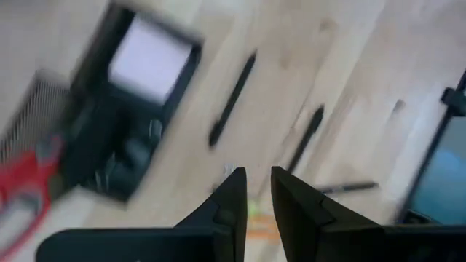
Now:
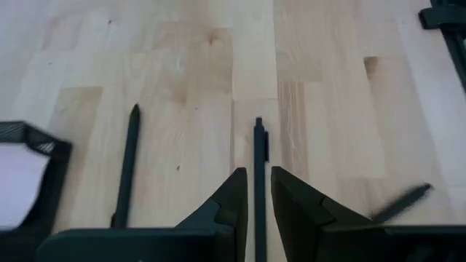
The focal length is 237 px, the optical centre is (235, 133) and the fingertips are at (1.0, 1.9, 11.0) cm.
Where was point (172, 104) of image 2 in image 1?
[276, 64]
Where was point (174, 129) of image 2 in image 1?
[271, 82]
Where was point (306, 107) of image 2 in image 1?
[350, 112]
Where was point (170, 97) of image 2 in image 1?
[277, 58]
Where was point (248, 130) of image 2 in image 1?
[312, 109]
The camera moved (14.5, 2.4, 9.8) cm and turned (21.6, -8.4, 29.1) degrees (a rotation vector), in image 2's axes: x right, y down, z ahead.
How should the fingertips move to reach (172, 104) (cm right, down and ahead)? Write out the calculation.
Same point in image 1: (276, 64)
Lens distortion: small
Corrected for the turn = (276, 64) rotated by (-21.6, 8.4, -29.1) degrees = (292, 132)
Parallax in x = 292 - 172 = 120 px
Pixels from centre = 292 - 235 = 57 px
Depth = (focal length × move right - pixels from centre × move ahead) / parallax = (237 × 14.5 - 57 × 9.8) / 120 = (3436.5 - 558.6) / 120 = 2877.9 / 120 = 24.0 cm
Right of the camera = (x - centre x) × depth / focal length = (172 - 235) × 24.0 / 237 = -6.4 cm
Down from the camera = (y - centre y) × depth / focal length = (104 - 133) × 24.0 / 237 = -2.9 cm
From the fingertips = (right, down, depth) - fingertips = (-6.4, -2.9, 24.0) - (1.0, 1.9, 11.0) = (-7.4, -4.8, 13.0) cm
Would the fingertips close on that exact spot? no
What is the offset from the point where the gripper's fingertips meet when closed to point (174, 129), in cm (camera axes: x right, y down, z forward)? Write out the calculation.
Same point in image 1: (271, 82)
Lens distortion: small
Corrected for the turn = (271, 82) rotated by (-21.6, 8.4, -29.1) degrees = (298, 149)
Parallax in x = 298 - 174 = 124 px
Pixels from centre = 298 - 235 = 63 px
Depth = (focal length × move right - pixels from centre × move ahead) / parallax = (237 × 14.5 - 63 × 9.8) / 124 = (3436.5 - 617.4) / 124 = 2819.1 / 124 = 22.7 cm
Right of the camera = (x - centre x) × depth / focal length = (174 - 235) × 22.7 / 237 = -5.8 cm
Down from the camera = (y - centre y) × depth / focal length = (129 - 133) × 22.7 / 237 = -0.4 cm
From the fingertips = (right, down, depth) - fingertips = (-5.8, -0.4, 22.7) - (1.0, 1.9, 11.0) = (-6.8, -2.3, 11.7) cm
Would the fingertips close on that exact spot? no
